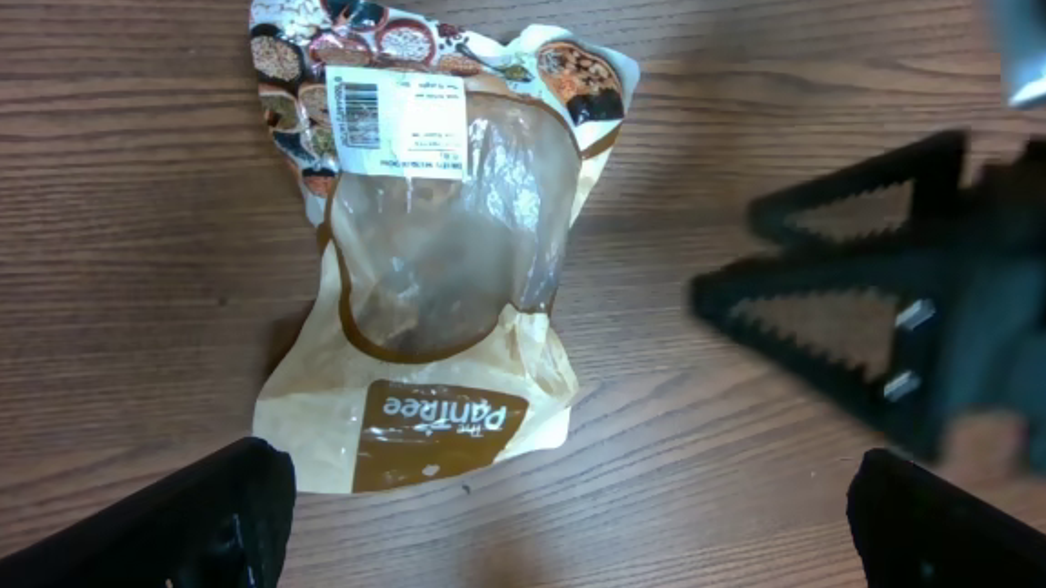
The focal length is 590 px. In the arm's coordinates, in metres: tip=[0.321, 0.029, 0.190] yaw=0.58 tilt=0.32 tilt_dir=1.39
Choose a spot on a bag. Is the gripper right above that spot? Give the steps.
Bag: at (437, 301)
Where the gripper would land: (480, 263)
Error right in the picture: about -0.019 m
Error up in the picture: about -0.018 m
Picture right, in the arm's axes = (cos(yaw), sin(yaw)) = (cos(0.58), sin(0.58)) = (0.836, 0.548)
Picture up, in the arm's axes = (-sin(yaw), cos(yaw)) = (-0.548, 0.836)
Move = error right * picture right + error up * picture up = -0.019 * (0.836, 0.548) + (-0.018) * (-0.548, 0.836) = (-0.006, -0.025) m
New position = tip + move = (0.321, 0.029) + (-0.006, -0.025) = (0.315, 0.004) m
Distance to move = sqrt((-0.006)^2 + (-0.025)^2) = 0.026 m
Lined up (within 0.02 m)? 0.026 >= 0.02, so no
